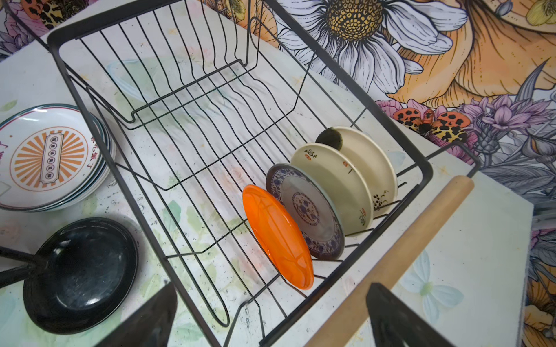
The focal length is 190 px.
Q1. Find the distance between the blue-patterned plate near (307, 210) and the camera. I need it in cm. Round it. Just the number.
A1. 29

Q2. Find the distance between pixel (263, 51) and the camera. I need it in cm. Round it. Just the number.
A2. 48

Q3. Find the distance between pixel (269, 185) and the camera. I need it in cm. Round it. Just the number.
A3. 33

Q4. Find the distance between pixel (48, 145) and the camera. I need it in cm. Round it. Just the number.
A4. 33

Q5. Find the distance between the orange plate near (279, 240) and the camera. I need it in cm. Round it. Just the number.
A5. 25

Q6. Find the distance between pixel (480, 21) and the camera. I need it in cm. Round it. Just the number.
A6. 29

